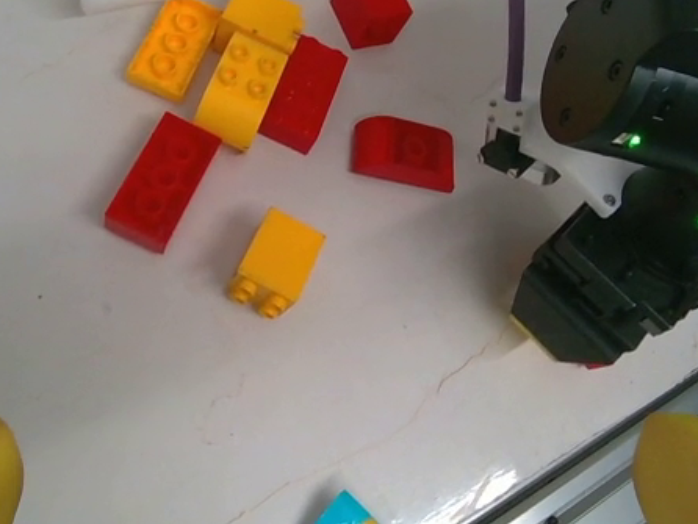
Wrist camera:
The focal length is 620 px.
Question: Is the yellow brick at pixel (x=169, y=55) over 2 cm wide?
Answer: Yes.

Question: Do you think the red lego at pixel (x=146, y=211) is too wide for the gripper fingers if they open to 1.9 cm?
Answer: Yes.

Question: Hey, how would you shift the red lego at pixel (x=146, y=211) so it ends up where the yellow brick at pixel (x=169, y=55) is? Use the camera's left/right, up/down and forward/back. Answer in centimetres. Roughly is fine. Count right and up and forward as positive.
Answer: [0, 9, 4]

